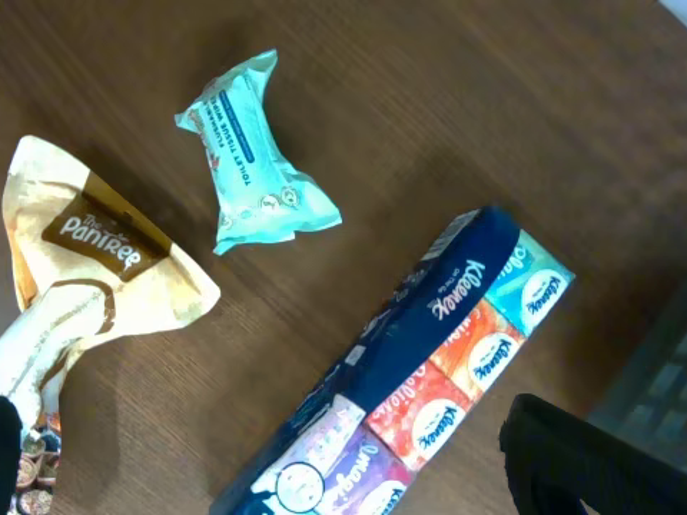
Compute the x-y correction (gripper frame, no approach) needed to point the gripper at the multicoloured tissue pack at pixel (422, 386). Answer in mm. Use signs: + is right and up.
(85, -117)

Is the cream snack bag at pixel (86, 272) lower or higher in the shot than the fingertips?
Higher.

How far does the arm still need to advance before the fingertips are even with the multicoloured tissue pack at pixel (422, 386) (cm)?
14.2

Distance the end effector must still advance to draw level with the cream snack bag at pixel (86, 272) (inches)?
6.4

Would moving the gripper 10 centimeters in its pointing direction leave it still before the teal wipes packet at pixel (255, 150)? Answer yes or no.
Yes.

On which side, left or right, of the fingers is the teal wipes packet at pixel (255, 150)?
left

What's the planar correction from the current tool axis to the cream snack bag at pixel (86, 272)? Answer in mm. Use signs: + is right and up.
(-110, -52)

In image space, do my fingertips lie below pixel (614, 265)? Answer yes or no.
Yes.

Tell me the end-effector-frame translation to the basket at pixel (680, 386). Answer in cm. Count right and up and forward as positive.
(28.8, -15.5, 18.5)

